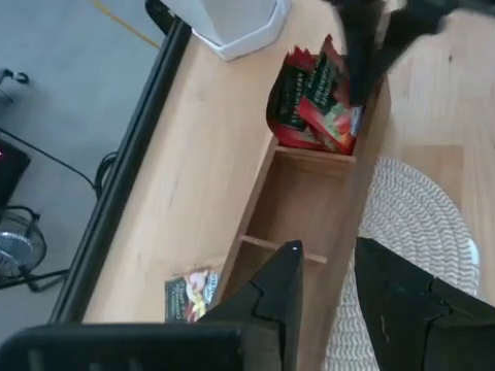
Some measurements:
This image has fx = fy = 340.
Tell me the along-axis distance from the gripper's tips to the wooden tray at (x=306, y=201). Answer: Roughly 178mm.
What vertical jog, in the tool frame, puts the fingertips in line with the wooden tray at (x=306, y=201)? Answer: 56mm down.
